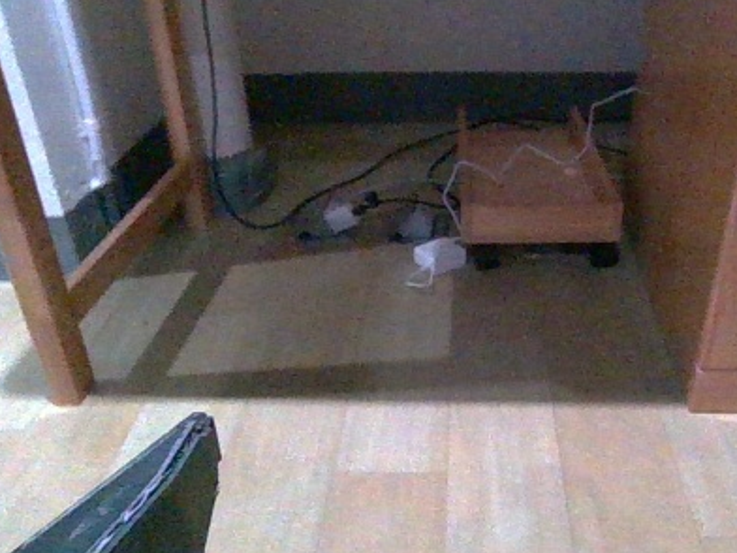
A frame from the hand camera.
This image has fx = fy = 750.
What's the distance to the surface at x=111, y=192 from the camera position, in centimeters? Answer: 120.9 cm.
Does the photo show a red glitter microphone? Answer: No.
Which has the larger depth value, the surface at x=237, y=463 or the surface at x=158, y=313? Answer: The surface at x=158, y=313.
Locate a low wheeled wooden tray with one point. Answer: x=534, y=192
